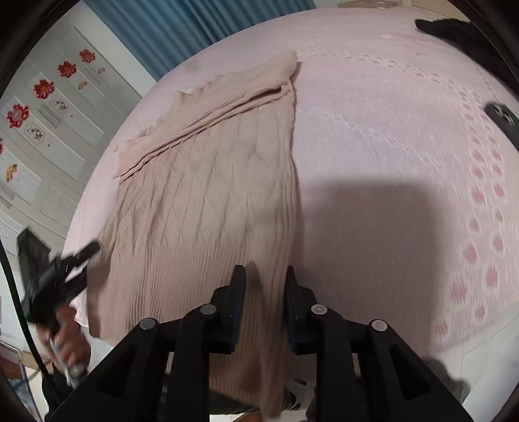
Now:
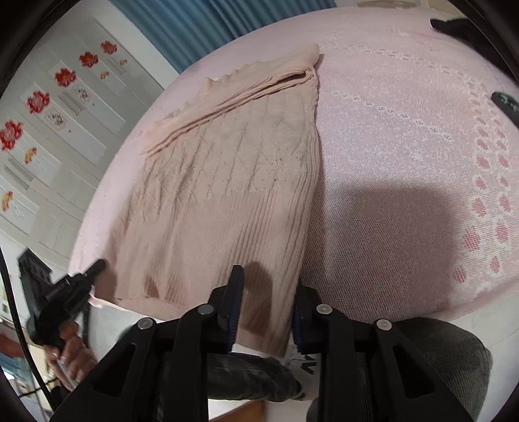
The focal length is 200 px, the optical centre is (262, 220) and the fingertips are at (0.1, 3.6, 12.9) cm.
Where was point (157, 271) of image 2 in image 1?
[138, 317]
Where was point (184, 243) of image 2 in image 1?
[161, 293]
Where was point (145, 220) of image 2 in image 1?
[121, 259]
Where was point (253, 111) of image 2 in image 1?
[224, 135]
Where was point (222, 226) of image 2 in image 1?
[196, 281]
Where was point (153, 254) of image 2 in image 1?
[132, 298]
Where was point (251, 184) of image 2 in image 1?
[222, 232]
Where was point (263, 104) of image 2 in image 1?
[235, 125]
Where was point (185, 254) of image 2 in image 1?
[163, 306]
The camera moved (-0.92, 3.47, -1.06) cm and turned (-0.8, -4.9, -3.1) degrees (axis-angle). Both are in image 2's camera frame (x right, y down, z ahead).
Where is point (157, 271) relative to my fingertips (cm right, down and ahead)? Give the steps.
In image 1: (138, 317)
Lens distortion: too large to triangulate
Depth: about 18.2 cm
Right of the camera: about -10.9 cm
Down from the camera: about 5.2 cm
From the fingertips = (right, down, depth) - fingertips = (-10.9, 5.2, 18.2) - (0.1, 3.6, 12.9) = (-11.0, 1.6, 5.3) cm
Would closing now pinch that exact spot? no
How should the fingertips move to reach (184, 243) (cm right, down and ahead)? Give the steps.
In image 1: (161, 293)
Lens distortion: too large to triangulate
Depth: about 18.2 cm
Right of the camera: about -7.5 cm
Down from the camera: about 2.2 cm
From the fingertips = (right, down, depth) - fingertips = (-7.5, 2.2, 18.2) - (0.1, 3.6, 12.9) = (-7.6, -1.4, 5.3) cm
Would closing now pinch that exact spot? no
